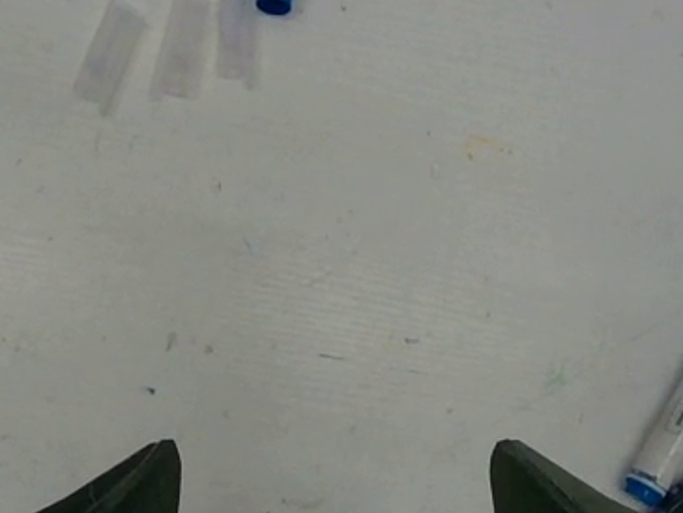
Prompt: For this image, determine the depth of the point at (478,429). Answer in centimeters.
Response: ~28.9 centimeters

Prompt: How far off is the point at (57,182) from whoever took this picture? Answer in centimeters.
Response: ~29.6 centimeters

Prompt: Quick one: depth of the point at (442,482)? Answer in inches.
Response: ~11.2 inches

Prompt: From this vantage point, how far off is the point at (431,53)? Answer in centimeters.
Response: ~32.1 centimeters

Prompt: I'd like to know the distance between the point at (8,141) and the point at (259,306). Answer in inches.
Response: ~4.7 inches

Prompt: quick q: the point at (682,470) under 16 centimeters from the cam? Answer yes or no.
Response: no

